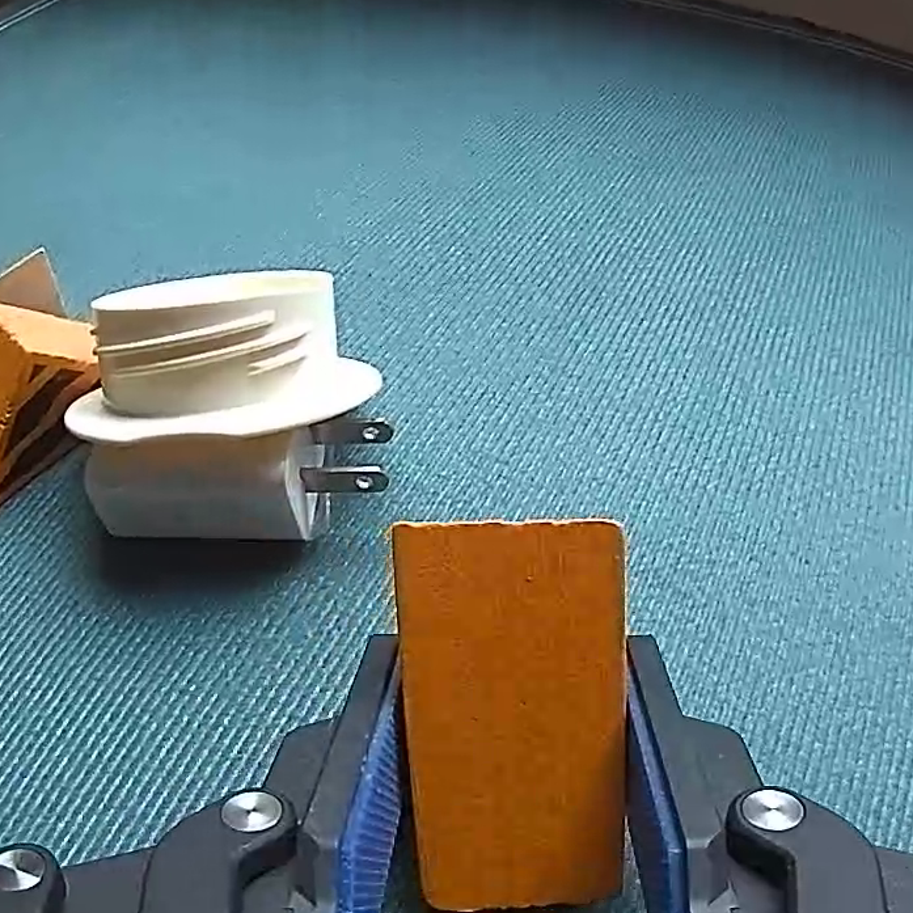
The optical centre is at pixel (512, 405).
(1) If the camera's axes are x right, y up, z backward, what are the coordinates of the white plug adapter relative to the camera, in inches?
Solution: -2.2, -0.3, -5.4
